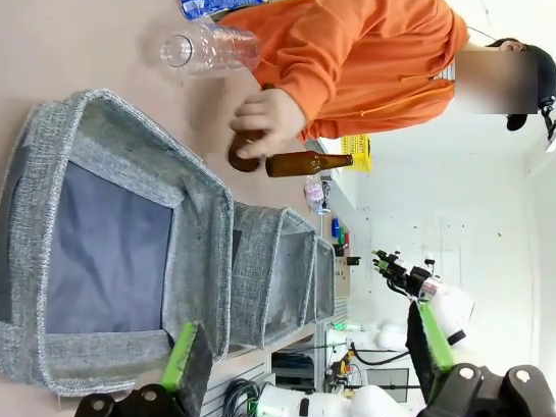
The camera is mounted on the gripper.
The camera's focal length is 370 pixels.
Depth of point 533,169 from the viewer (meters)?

3.032 meters

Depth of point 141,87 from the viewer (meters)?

0.414 meters

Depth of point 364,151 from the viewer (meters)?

2.359 meters

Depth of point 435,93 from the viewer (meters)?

0.878 meters

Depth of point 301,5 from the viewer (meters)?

0.766 meters

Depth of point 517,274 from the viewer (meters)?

3.014 meters

